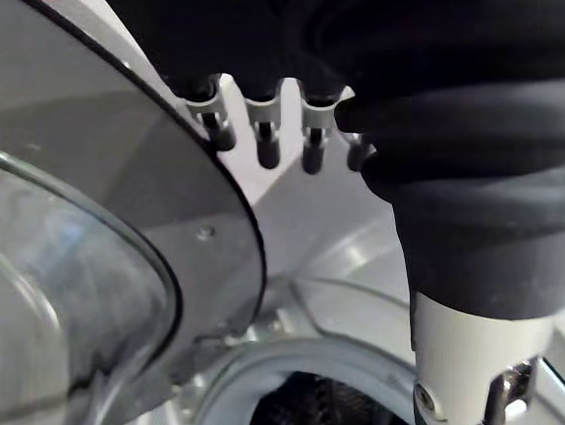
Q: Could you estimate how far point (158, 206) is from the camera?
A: About 17.5 cm.
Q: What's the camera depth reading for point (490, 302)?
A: About 6.4 cm from the camera.
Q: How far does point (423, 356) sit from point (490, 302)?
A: Approximately 3.8 cm.
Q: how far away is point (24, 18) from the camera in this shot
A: The depth is 11.0 cm.
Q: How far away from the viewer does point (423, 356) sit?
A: 9.2 cm.
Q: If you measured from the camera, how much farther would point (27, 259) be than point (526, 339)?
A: 9.5 cm behind.
